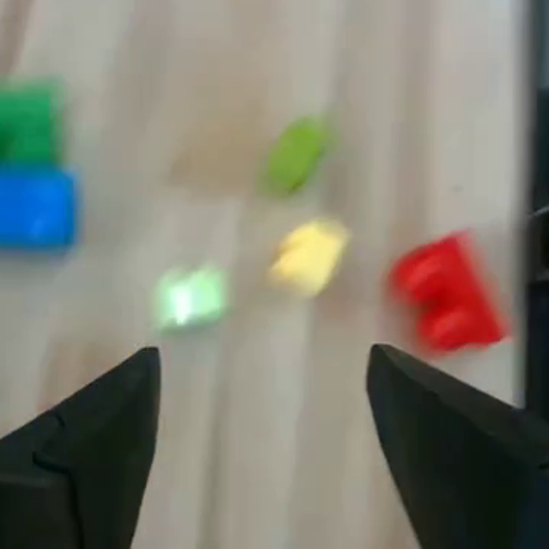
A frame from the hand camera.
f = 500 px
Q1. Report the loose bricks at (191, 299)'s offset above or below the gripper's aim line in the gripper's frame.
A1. Down 3.3 centimeters.

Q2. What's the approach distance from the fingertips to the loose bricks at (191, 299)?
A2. 11.8 centimeters.

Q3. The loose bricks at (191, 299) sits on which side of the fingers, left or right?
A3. Left.

